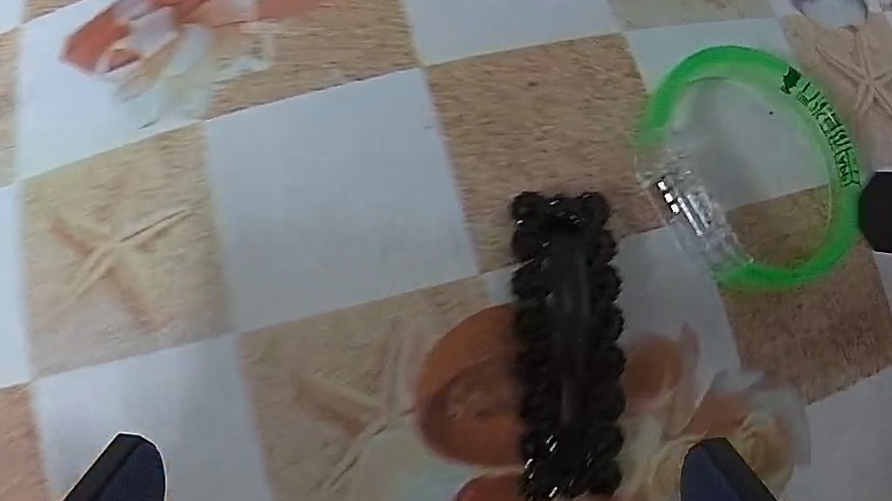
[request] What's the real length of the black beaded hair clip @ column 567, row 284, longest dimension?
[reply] 7.8 centimetres
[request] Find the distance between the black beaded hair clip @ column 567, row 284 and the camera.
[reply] 15.3 centimetres
